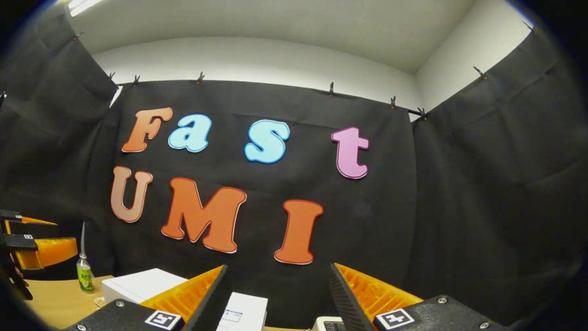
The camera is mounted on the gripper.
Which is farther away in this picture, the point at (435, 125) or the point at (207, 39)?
The point at (207, 39).
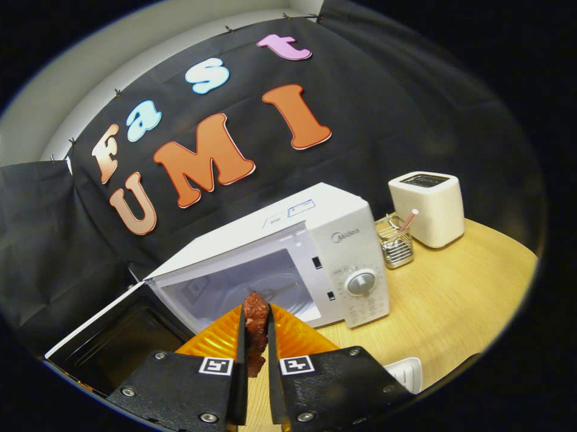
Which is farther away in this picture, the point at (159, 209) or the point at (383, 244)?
The point at (159, 209).
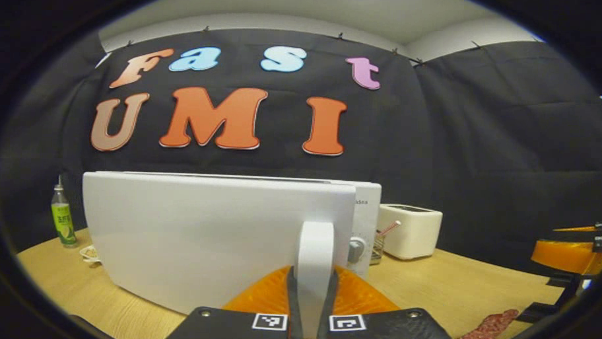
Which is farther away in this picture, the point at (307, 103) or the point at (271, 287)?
The point at (307, 103).
